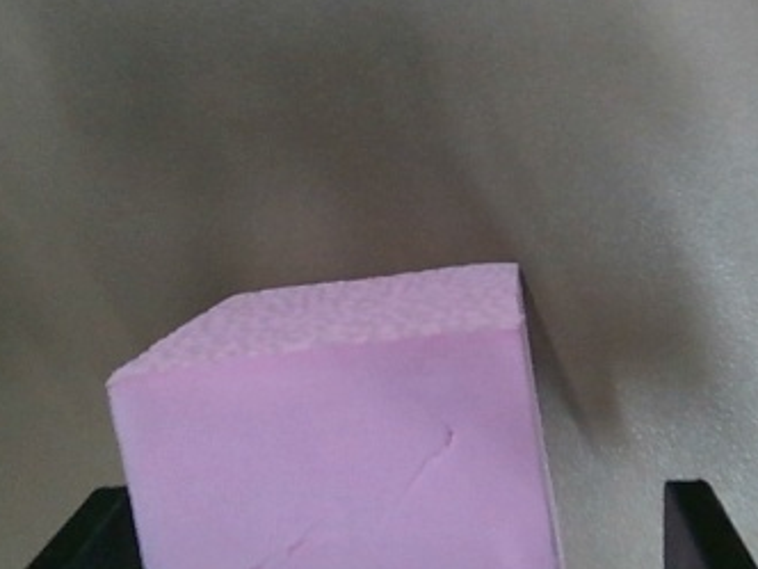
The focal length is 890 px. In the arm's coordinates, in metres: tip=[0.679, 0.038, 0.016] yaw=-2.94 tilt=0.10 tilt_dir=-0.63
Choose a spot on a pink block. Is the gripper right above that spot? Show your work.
Pink block: pixel (334, 458)
Where the gripper would land: (406, 496)
Gap right in the image ≈ -0.005 m
Gap up in the image ≈ 0.021 m
Image right, in the arm's axes = (cos(yaw), sin(yaw)) = (cos(-2.94), sin(-2.94)) = (-0.980, -0.200)
Image up, in the arm's axes = (-sin(yaw), cos(yaw)) = (0.200, -0.980)
Move = gap right × image right + gap up × image up = -0.005 × (-0.980, -0.200) + 0.021 × (0.200, -0.980) = (0.009, -0.020) m
New position = tip + move = (0.679, 0.038) + (0.009, -0.020) = (0.688, 0.018) m
Distance to move = √(0.009² + (-0.020)²) = 0.022 m
Lined up (within 0.02 m)? 0.022 ≥ 0.02, so no
